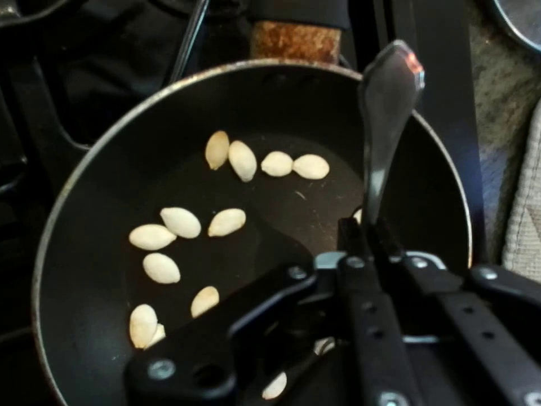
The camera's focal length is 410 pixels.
viewer distance to the spot at pixel <59, 295>:
16.8 centimetres
farther target (the spot at pixel <170, 99>, the silver spoon near <382, 127>):
the spot at pixel <170, 99>
measured depth of the spot at pixel <166, 41>:
24.0 centimetres
more remote of the spot at pixel <272, 272> and the spot at pixel <489, 135>:
the spot at pixel <489, 135>
the spot at pixel <155, 30> depth (from camera):
23.7 centimetres
the spot at pixel <261, 95> depth:
18.5 centimetres
